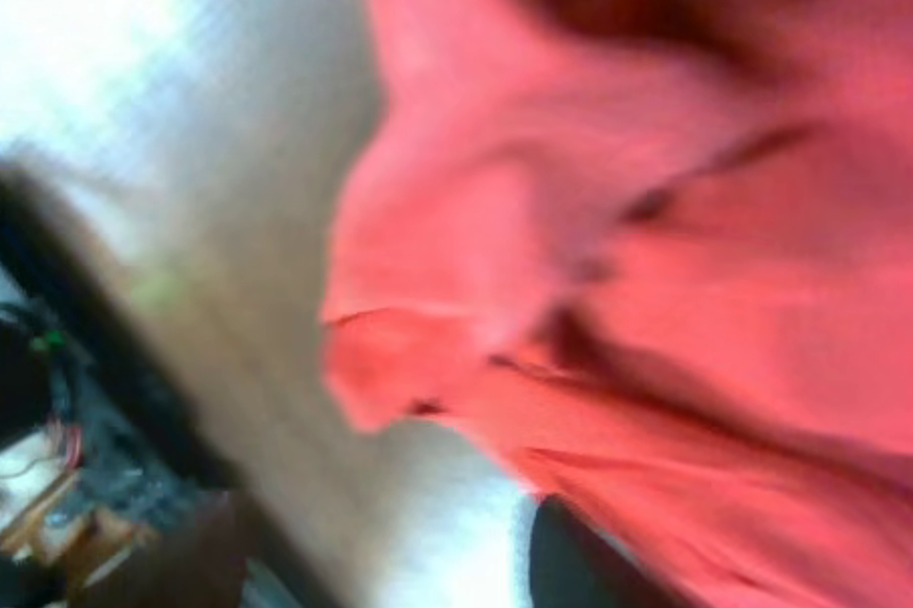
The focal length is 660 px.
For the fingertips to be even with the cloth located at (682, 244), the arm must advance 5 in.
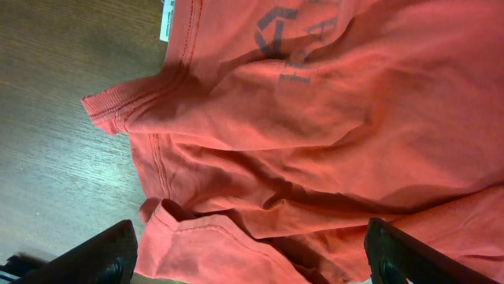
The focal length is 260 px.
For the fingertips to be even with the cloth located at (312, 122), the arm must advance 4 in.
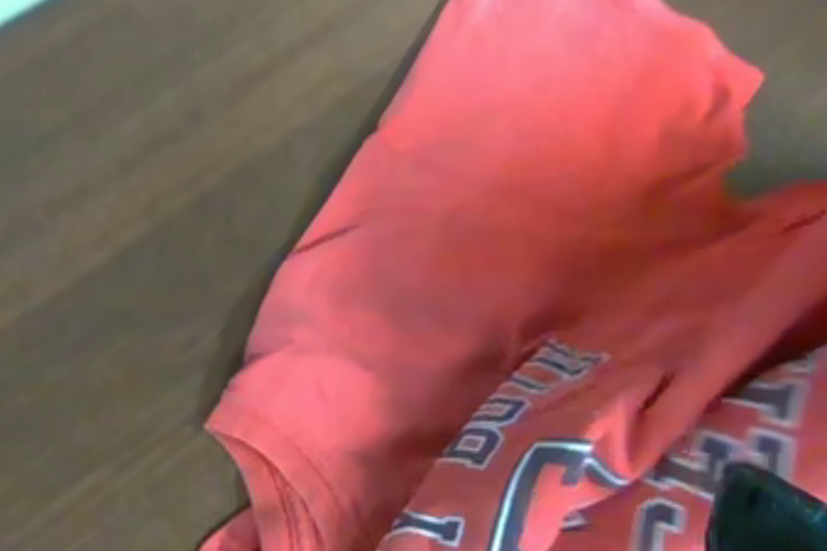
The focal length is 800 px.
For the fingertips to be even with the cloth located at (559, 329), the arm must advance 11 in.
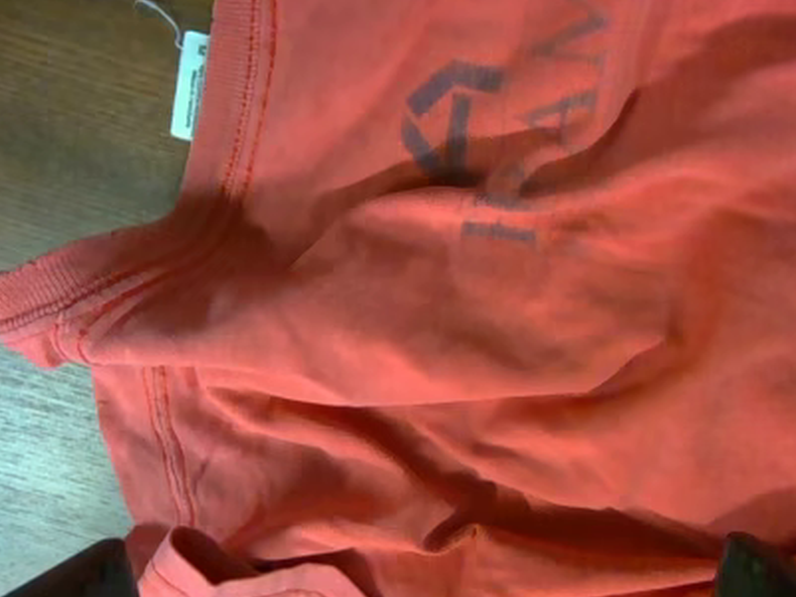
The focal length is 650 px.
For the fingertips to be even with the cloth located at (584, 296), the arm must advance 5 in.
